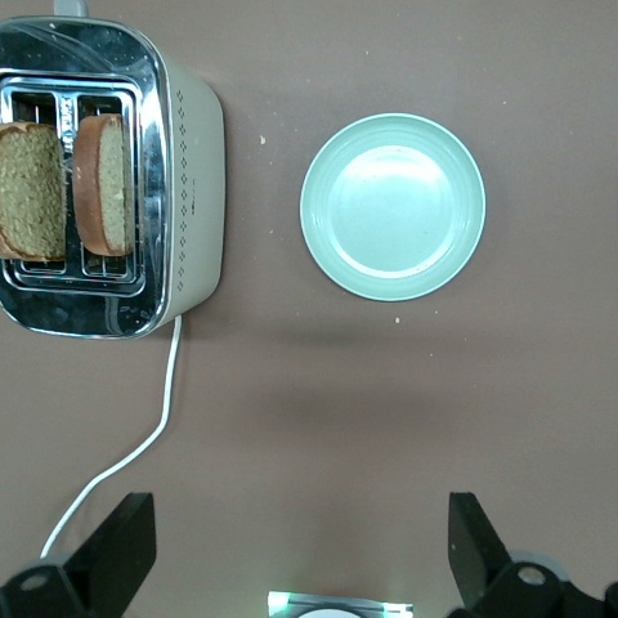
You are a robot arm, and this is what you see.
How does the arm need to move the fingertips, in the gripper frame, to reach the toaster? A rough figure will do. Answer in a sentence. The toaster is 204 millimetres left, 227 millimetres up and 227 millimetres forward.
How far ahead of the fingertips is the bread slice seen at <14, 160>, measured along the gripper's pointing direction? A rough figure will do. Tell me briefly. The bread slice seen at <14, 160>: 214 millimetres.
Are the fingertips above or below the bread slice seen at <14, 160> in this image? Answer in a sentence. In the image, the fingertips are below the bread slice seen at <14, 160>.
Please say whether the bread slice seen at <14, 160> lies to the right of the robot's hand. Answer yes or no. No
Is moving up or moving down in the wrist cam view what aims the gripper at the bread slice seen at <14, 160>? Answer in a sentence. It's up.
